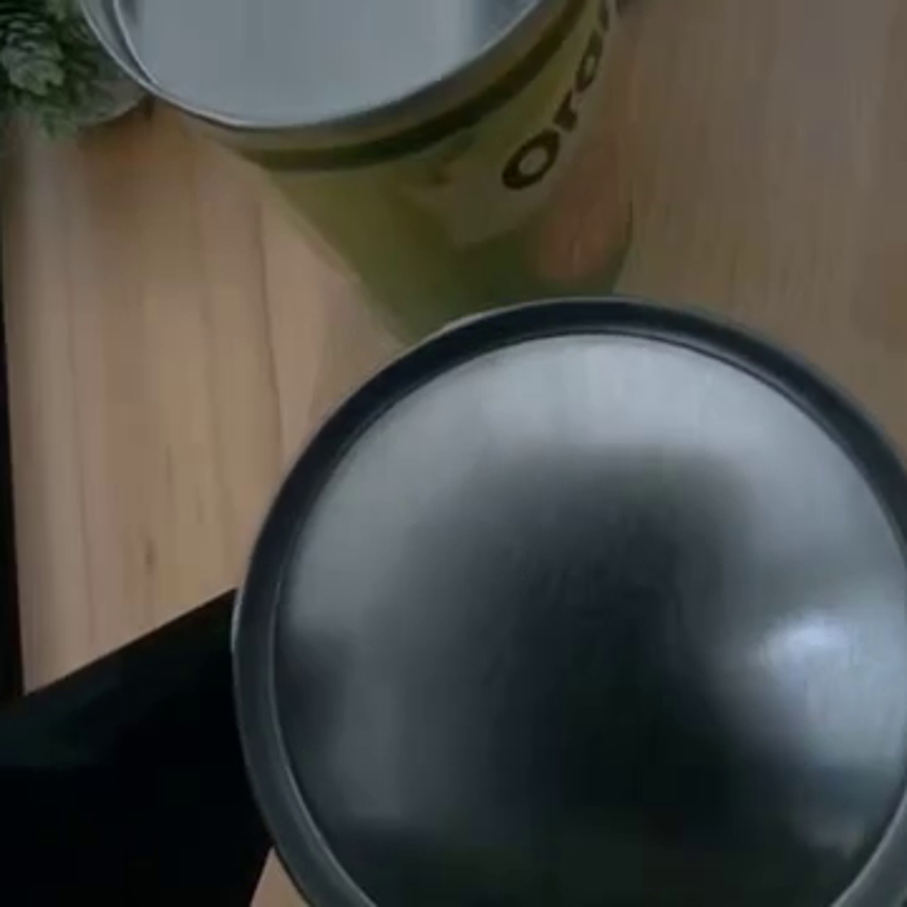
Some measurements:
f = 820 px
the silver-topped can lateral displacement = Left by 0.3 cm.
